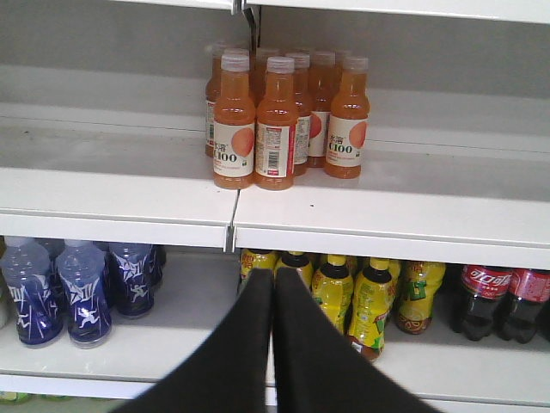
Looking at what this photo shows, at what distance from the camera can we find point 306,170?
2.445 ft

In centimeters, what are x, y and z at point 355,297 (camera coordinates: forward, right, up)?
(70.3, 13.6, -17.1)

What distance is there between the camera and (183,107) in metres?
0.839

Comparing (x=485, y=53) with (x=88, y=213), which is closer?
(x=88, y=213)

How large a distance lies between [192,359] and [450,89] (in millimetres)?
849

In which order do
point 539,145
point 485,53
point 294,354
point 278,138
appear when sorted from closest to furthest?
point 294,354 → point 278,138 → point 485,53 → point 539,145

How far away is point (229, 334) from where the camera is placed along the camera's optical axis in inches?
3.22

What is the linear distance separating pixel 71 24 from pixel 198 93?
251 mm

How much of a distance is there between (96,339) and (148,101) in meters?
0.445

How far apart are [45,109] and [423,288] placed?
793 millimetres

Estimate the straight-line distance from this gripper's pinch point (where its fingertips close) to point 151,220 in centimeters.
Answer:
47.0

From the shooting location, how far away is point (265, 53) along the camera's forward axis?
0.663 metres

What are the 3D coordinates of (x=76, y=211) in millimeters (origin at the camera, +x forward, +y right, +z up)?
(568, -259, -24)

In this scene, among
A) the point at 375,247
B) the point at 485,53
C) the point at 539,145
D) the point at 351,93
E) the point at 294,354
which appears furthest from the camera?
the point at 539,145

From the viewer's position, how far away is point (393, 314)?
83.0 centimetres

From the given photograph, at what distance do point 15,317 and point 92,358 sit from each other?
18.6cm

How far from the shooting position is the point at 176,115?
84.6 cm

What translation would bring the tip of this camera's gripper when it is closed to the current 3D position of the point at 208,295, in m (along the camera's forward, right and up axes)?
(0.760, -0.133, -0.181)

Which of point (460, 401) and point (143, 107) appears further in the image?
point (143, 107)

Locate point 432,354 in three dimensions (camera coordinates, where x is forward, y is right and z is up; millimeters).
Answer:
(769, 287, -289)

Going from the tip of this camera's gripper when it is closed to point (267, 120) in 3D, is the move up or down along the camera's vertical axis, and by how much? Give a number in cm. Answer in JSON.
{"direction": "up", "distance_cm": 13.6}

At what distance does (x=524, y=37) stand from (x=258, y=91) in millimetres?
506

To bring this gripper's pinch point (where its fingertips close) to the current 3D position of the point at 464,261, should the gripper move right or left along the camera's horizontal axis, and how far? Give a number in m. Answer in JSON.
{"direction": "right", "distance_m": 0.254}

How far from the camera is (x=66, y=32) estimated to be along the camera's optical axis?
2.569ft

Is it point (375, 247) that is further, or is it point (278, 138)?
point (278, 138)

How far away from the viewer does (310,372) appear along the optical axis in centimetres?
6.9

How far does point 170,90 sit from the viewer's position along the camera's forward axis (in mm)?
827
